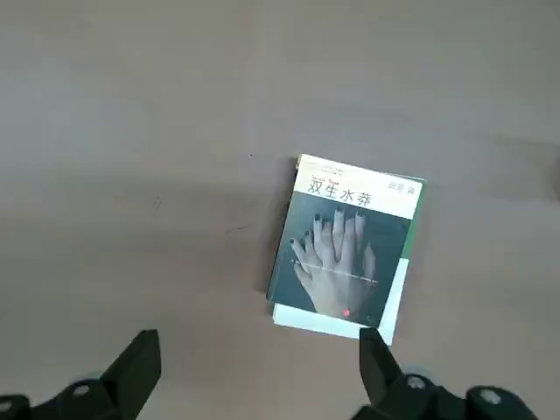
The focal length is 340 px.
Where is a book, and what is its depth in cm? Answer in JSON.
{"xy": [341, 264], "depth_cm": 47.0}
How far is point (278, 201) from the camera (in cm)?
51.5
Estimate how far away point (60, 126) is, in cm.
50.6
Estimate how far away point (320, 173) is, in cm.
45.2
